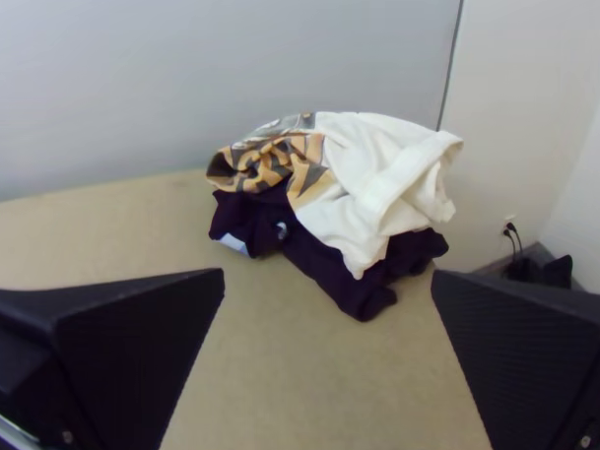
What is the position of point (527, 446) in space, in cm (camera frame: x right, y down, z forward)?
(4.9, 5.3, 5.1)

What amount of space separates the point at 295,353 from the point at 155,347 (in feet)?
0.896

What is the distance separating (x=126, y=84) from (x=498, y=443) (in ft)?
2.014

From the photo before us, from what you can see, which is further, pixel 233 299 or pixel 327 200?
pixel 233 299

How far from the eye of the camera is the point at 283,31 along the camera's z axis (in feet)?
1.675

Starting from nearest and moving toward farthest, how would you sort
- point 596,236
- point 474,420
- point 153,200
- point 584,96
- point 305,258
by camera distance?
point 474,420
point 305,258
point 153,200
point 584,96
point 596,236

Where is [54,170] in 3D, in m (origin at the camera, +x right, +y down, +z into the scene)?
(-0.475, -0.089, 0.519)

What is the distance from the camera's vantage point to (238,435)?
256mm

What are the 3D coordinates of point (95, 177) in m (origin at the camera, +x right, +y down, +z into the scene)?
(-0.395, -0.080, 0.559)

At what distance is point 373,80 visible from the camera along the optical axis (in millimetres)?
625

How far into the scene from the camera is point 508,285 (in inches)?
2.74

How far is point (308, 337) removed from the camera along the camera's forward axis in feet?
1.114

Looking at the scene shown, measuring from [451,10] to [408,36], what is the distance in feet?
0.421

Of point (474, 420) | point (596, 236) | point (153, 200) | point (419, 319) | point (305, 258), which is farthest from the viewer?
point (596, 236)

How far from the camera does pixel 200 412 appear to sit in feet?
0.889

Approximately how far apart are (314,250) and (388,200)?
12.6 cm

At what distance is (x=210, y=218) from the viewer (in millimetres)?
476

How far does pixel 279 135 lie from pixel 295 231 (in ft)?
0.365

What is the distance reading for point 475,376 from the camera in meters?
0.077

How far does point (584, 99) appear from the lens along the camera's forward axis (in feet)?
2.919

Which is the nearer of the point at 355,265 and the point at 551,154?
the point at 355,265

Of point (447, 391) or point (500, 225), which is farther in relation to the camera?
point (500, 225)

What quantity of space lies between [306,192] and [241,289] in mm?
136
